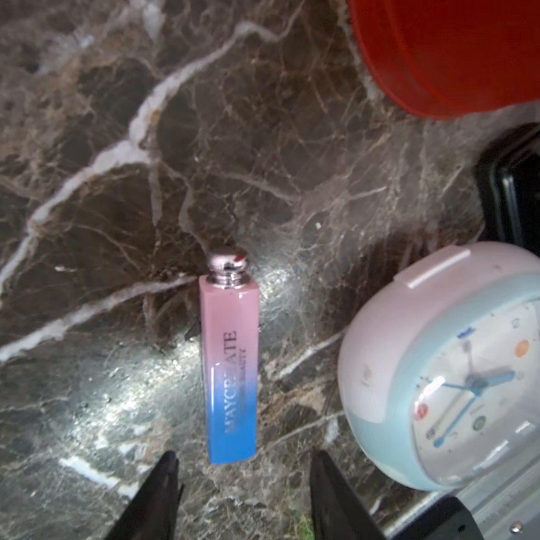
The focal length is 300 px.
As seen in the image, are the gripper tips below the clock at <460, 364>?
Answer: Yes.
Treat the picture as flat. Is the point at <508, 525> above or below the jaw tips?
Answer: Below.
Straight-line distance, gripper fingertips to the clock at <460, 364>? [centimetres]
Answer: 10 centimeters.
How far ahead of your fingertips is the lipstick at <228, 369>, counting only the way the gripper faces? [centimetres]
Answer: 2 centimeters.
